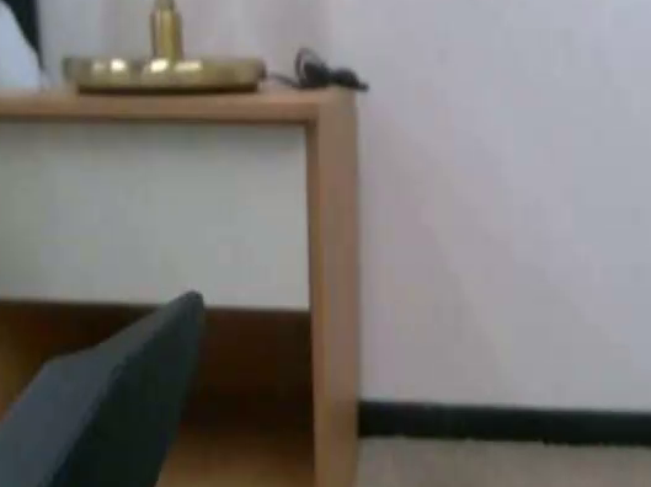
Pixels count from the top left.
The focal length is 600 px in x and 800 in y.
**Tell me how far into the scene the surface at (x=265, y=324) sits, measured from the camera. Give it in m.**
0.983 meters.

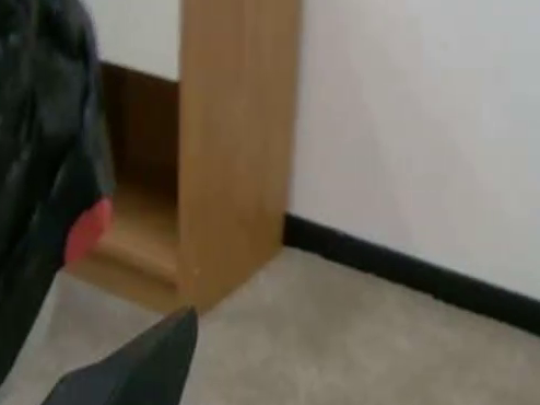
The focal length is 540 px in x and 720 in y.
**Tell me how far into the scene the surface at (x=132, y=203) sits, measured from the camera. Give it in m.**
1.005 meters.

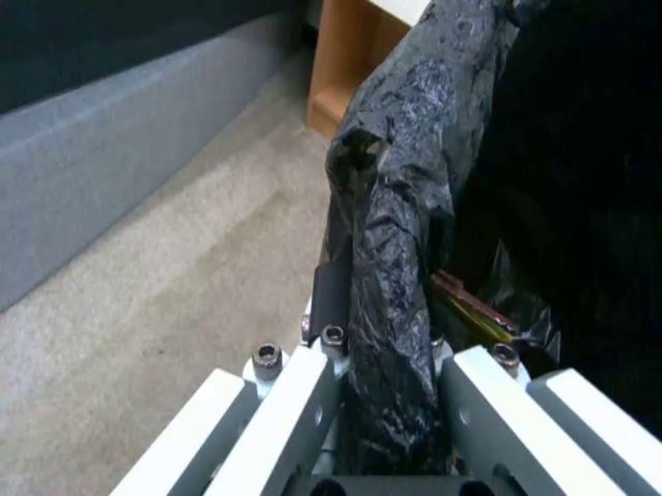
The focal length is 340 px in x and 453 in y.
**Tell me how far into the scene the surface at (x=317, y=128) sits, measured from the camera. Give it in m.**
0.877 meters.

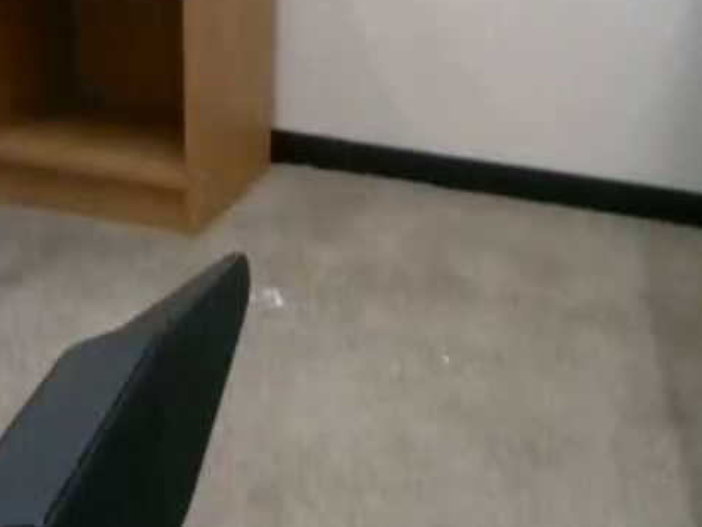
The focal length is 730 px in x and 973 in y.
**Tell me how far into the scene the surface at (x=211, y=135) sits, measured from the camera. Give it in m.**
1.157 meters.

